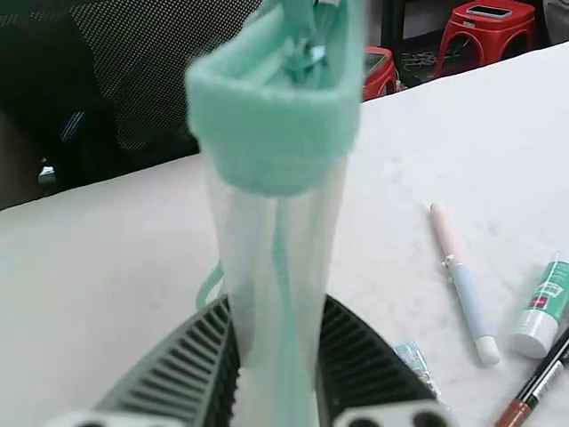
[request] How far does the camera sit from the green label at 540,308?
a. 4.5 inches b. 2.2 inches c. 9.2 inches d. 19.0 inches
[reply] c
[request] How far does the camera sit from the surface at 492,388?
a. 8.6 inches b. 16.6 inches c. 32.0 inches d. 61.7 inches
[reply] a
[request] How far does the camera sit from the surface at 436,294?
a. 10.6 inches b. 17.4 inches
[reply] a
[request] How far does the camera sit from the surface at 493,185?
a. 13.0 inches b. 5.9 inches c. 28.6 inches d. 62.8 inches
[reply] a
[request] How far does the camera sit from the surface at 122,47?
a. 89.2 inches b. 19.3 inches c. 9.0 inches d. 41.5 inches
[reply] b
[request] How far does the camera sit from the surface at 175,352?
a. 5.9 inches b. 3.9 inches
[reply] b
